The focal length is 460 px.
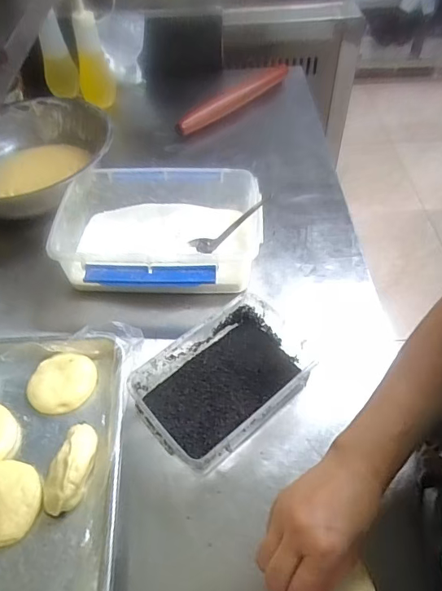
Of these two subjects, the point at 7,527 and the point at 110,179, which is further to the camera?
the point at 110,179

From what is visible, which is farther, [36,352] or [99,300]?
[99,300]

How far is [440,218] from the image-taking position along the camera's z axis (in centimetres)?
189.6

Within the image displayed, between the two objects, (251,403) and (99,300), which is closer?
(251,403)

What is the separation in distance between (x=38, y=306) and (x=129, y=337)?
0.627 feet

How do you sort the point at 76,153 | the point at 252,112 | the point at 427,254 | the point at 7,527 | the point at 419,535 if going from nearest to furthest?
the point at 7,527
the point at 419,535
the point at 76,153
the point at 252,112
the point at 427,254

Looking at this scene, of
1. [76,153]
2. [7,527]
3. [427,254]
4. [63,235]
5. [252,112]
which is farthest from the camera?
[427,254]

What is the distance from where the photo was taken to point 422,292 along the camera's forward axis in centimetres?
169.2

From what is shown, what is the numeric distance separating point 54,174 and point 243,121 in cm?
44.6

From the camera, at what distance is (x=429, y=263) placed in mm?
1734

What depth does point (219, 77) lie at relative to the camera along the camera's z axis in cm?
110.7

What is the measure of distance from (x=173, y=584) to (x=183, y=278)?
0.359 metres

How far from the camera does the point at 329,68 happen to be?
3.627 ft

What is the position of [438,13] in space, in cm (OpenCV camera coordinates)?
(96.3, -125.0, 201.2)

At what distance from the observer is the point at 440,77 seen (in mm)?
2365

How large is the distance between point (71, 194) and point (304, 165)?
17.83 inches

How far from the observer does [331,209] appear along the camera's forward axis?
2.658 feet

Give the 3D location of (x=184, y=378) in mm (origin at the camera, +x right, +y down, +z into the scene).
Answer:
(-47, 106, 592)

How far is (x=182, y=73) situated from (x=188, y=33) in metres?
0.105

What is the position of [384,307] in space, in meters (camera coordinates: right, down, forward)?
(0.592, 0.043, 1.687)

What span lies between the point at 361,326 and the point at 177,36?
121.6 cm

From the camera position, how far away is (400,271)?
1.730m

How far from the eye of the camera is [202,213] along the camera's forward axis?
78.1 centimetres
